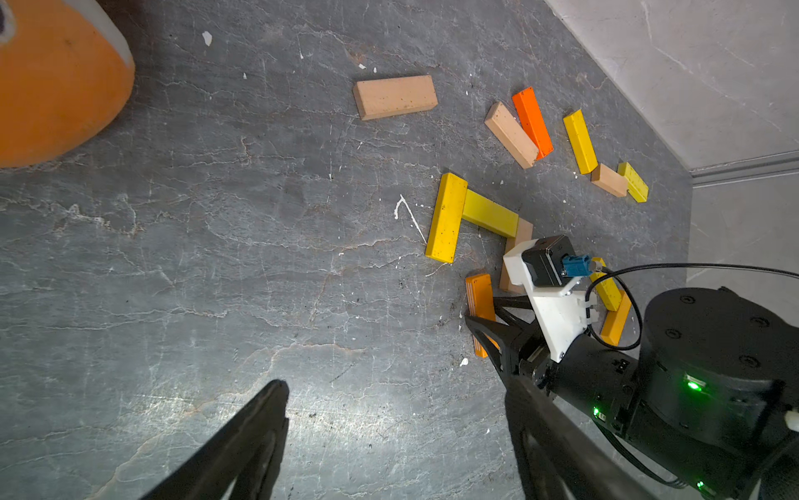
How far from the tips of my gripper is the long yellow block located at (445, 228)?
Around 22.0 cm.

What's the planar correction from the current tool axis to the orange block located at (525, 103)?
17.1 cm right / 7.2 cm up.

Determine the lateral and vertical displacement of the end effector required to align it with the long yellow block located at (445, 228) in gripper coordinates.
5.1 cm right / 3.7 cm down.

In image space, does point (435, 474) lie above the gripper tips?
No.

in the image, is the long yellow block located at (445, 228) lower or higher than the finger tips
Higher.

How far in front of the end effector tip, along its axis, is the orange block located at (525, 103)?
Around 34.7 cm.

